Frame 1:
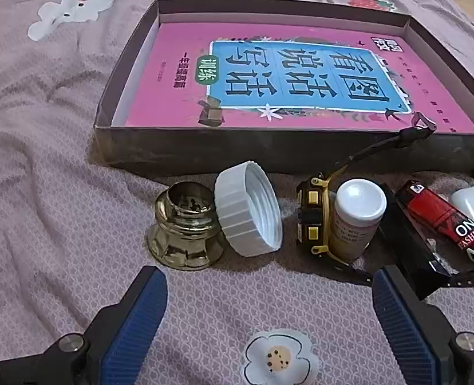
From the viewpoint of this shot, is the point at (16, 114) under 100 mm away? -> No.
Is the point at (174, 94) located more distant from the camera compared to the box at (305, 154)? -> Yes.
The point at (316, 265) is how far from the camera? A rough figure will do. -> 187 mm.
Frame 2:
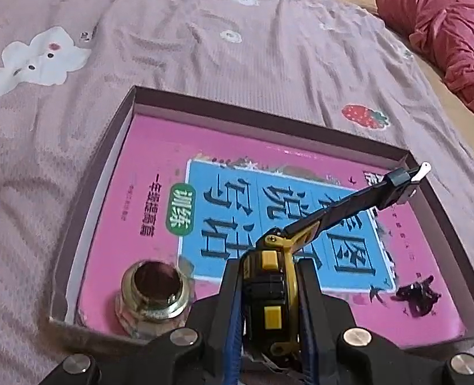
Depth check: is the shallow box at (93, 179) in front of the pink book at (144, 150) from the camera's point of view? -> Yes.
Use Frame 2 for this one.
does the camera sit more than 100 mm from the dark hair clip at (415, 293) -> Yes.
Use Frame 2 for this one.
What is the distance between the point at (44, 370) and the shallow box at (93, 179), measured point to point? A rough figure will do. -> 127 mm.
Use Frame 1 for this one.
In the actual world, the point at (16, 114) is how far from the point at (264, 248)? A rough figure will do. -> 246 mm.
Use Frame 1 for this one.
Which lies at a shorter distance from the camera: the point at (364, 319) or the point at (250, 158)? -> The point at (364, 319).
